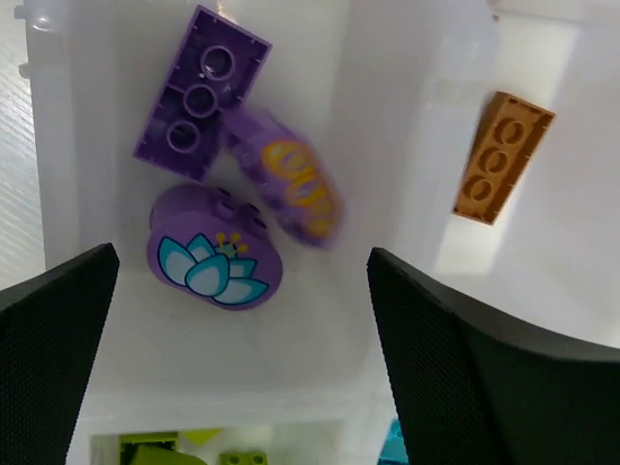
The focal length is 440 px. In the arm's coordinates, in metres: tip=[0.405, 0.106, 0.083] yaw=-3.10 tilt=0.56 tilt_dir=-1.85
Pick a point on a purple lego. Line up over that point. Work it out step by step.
Purple lego: pixel (218, 62)
Going straight down, the gripper lands at: (229, 219)
Error right in the picture ~ -0.001 m
Error up in the picture ~ 0.060 m
Picture right, in the arm's axes = (cos(yaw), sin(yaw)) = (cos(-3.10), sin(-3.10)) = (-0.999, -0.042)
Picture up, in the arm's axes = (-sin(yaw), cos(yaw)) = (0.042, -0.999)
Move = error right * picture right + error up * picture up = -0.001 * (-0.999, -0.042) + 0.060 * (0.042, -0.999) = (0.004, -0.060) m
New position = tip + move = (0.405, 0.106) + (0.004, -0.060) = (0.409, 0.046) m
Distance to move = sqrt(0.004**2 + (-0.060)**2) = 0.060 m
Already lined up (within 0.02 m)? 0.060 >= 0.02, so no
